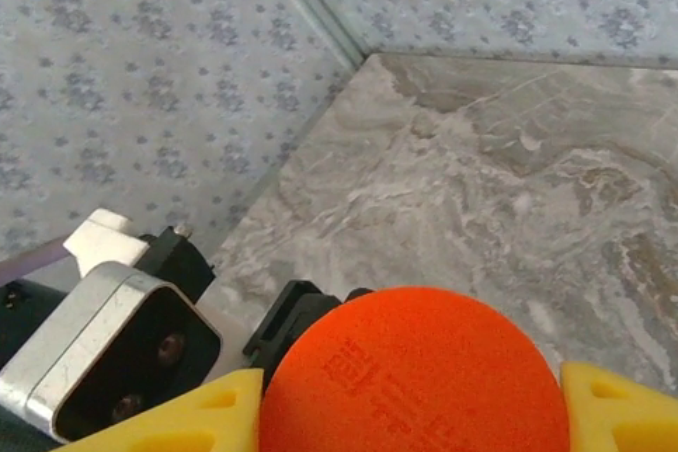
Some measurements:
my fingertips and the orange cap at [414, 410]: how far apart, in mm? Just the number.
7
